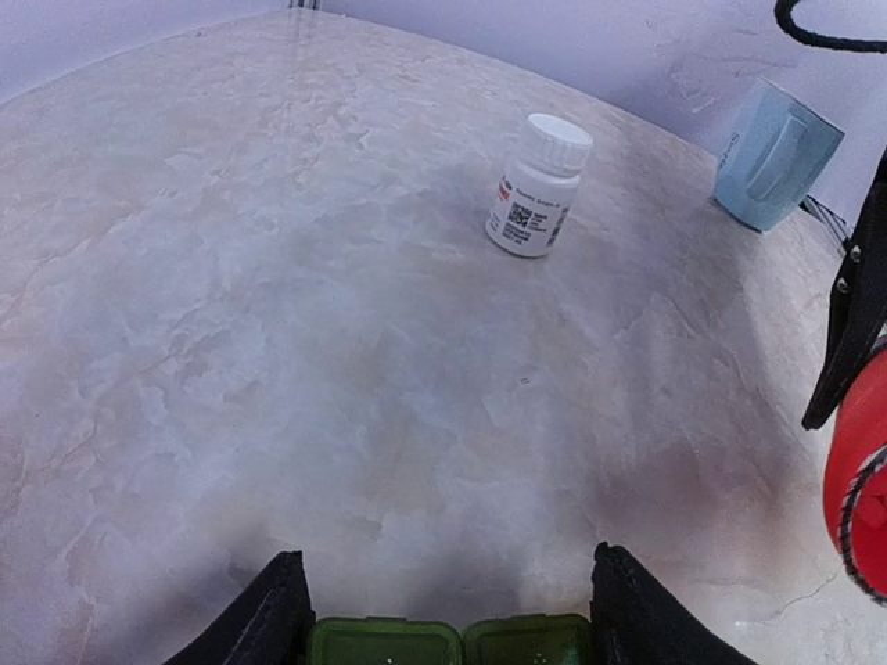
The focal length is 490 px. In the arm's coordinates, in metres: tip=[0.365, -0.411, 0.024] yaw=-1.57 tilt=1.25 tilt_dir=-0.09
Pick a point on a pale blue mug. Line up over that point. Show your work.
Pale blue mug: pixel (780, 146)
Where the gripper would land: (431, 596)
Gap right in the picture ≈ 0.232 m
Gap up in the picture ≈ 0.252 m
Picture right, in the arm's axes = (cos(yaw), sin(yaw)) = (cos(-1.57), sin(-1.57)) = (0.001, -1.000)
Picture up, in the arm's axes = (-sin(yaw), cos(yaw)) = (1.000, 0.001)
Move = gap right × picture right + gap up × picture up = 0.232 × (0.001, -1.000) + 0.252 × (1.000, 0.001) = (0.252, -0.232) m
New position = tip + move = (0.365, -0.411) + (0.252, -0.232) = (0.617, -0.643) m
Distance to move = √(0.252² + (-0.232)²) = 0.343 m
Already lined up (within 0.02 m)? 0.343 ≥ 0.02, so no
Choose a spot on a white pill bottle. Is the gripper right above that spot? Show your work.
White pill bottle: pixel (537, 187)
Where the gripper would land: (431, 596)
Gap right in the picture ≈ 0.035 m
Gap up in the picture ≈ 0.147 m
Picture right, in the arm's axes = (cos(yaw), sin(yaw)) = (cos(-1.57), sin(-1.57)) = (0.001, -1.000)
Picture up, in the arm's axes = (-sin(yaw), cos(yaw)) = (1.000, 0.001)
Move = gap right × picture right + gap up × picture up = 0.035 × (0.001, -1.000) + 0.147 × (1.000, 0.001) = (0.147, -0.035) m
New position = tip + move = (0.365, -0.411) + (0.147, -0.035) = (0.512, -0.446) m
Distance to move = √(0.147² + (-0.035)²) = 0.151 m
Lined up (within 0.02 m)? 0.151 ≥ 0.02, so no
